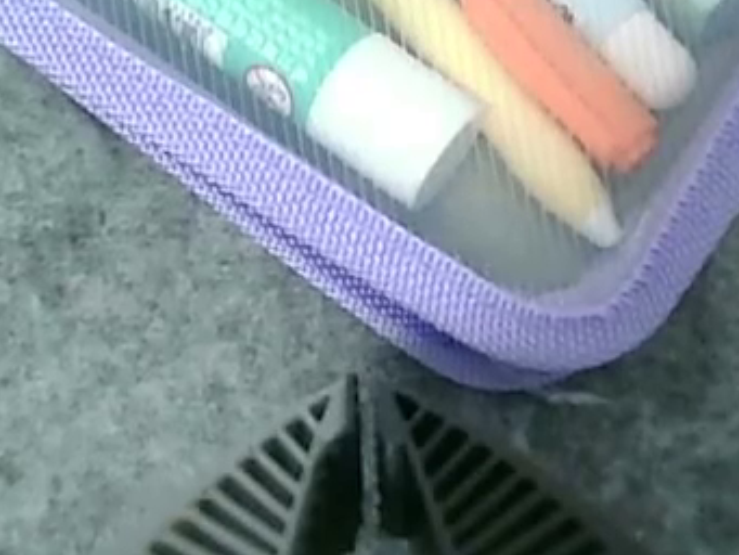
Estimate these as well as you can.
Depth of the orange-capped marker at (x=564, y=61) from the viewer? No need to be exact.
around 17 centimeters

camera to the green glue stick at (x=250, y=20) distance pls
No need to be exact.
around 16 centimeters

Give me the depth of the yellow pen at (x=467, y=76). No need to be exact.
around 17 centimeters

